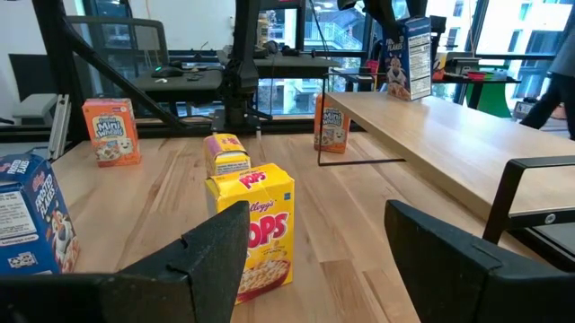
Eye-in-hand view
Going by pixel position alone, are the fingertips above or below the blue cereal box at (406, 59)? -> The fingertips appear below the blue cereal box at (406, 59) in the frame.
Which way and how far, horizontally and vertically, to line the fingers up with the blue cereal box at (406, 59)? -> You'd go 16.4 cm right and 4.6 cm up.
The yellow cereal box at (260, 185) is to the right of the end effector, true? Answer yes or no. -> no
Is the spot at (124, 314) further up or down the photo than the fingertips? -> In the photo, the spot at (124, 314) appears further down.
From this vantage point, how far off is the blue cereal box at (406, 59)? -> 45.0 cm.
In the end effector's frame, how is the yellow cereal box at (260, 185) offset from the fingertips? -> Go 3.9 cm left, 5.2 cm down and 13.4 cm forward.
